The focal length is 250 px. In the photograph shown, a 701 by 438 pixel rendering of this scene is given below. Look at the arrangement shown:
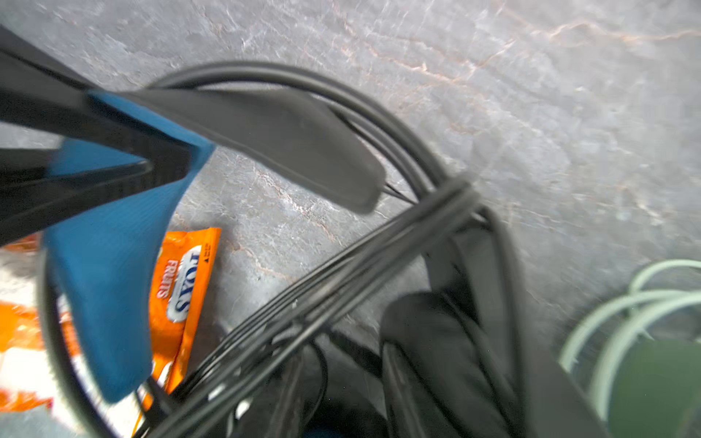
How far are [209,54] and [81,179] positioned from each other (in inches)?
6.30

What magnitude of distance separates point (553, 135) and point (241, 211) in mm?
249

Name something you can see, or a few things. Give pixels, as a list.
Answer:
- looped black cable [341,276]

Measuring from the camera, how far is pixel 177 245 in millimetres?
152

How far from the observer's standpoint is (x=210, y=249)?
0.155 m

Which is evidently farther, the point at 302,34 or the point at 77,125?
the point at 302,34

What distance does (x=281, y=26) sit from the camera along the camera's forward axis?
208mm

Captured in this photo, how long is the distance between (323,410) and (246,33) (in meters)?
0.275

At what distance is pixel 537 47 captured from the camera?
0.208 m

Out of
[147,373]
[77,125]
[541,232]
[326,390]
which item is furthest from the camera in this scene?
[541,232]

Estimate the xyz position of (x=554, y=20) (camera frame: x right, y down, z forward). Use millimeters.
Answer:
(185, -161, 213)

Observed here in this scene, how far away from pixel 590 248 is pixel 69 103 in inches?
11.39

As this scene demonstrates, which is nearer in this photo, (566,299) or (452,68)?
(566,299)

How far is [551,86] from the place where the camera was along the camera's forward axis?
20.2cm

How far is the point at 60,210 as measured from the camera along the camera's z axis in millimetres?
86

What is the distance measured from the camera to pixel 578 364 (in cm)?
16.6

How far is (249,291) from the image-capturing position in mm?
170

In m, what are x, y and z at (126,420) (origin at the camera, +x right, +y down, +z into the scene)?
(-0.119, 0.105, 0.135)
